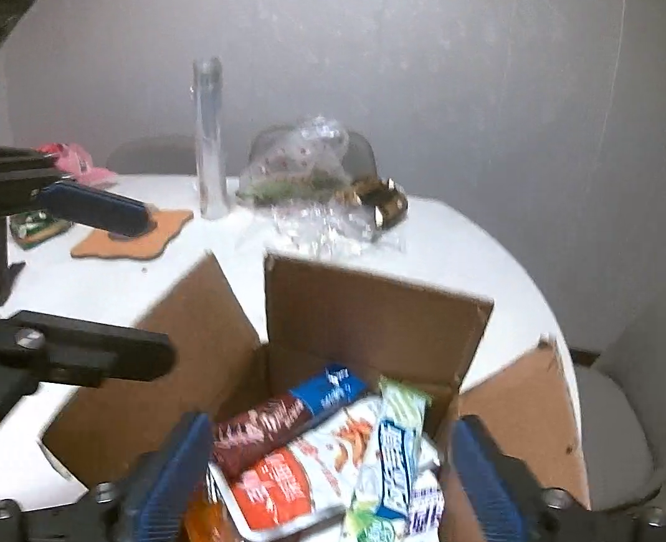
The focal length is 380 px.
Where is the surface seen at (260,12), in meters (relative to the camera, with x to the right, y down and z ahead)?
(-0.226, -0.847, 1.029)

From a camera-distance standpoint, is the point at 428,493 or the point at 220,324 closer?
the point at 428,493

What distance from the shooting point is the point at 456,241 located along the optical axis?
686mm

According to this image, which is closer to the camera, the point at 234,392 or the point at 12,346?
the point at 12,346

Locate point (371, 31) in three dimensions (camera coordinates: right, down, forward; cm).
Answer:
(11.9, -75.1, 102.9)

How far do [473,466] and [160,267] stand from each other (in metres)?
0.540

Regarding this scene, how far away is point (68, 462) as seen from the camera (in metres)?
0.113

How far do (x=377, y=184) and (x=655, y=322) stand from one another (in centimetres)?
79.2

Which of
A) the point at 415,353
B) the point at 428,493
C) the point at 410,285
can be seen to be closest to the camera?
the point at 428,493

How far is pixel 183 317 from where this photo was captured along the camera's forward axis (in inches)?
7.76

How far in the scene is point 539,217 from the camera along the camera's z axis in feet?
4.065

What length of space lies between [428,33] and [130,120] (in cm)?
109.6

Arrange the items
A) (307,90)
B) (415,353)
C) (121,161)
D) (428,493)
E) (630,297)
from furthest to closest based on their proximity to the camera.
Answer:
(630,297), (307,90), (121,161), (415,353), (428,493)

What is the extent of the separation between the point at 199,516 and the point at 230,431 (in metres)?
0.048

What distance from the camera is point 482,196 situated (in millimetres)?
1245

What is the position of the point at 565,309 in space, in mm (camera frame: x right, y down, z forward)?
(984, 134, 1411)

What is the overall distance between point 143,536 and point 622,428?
3.511 ft

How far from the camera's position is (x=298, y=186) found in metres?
0.656

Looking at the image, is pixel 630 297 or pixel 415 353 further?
pixel 630 297

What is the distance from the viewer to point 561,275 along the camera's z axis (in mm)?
1337

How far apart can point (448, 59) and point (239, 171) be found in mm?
806

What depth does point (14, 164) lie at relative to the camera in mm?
127

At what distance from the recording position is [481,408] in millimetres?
195
